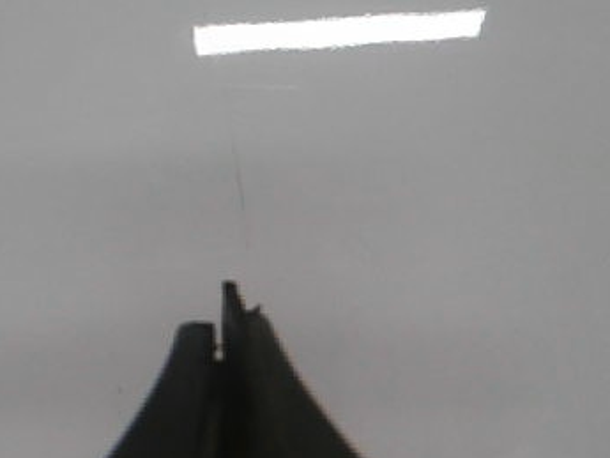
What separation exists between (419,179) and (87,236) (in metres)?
0.121

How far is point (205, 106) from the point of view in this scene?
308mm

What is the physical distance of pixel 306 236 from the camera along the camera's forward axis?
0.314 meters

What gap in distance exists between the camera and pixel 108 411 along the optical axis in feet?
1.038

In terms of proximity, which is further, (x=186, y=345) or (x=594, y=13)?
(x=594, y=13)

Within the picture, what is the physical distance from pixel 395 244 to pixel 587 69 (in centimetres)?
9.0

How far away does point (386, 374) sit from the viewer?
0.321m

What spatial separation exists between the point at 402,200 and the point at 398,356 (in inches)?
2.17

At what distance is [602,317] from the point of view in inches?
12.73

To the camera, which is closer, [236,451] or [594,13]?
[236,451]

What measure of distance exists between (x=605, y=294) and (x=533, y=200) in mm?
41

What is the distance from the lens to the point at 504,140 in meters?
0.315

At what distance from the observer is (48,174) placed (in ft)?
1.007

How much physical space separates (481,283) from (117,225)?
0.131m

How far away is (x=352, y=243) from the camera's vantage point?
315mm

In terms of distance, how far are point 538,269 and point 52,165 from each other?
177mm

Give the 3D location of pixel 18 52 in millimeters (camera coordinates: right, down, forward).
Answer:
(-103, -64, 303)

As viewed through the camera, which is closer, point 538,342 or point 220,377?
point 220,377

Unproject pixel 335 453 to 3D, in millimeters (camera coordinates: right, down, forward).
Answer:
(3, 20, 83)

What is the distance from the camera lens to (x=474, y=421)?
32.5 centimetres

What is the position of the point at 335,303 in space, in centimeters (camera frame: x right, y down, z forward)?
(1.0, 2.6, 31.7)
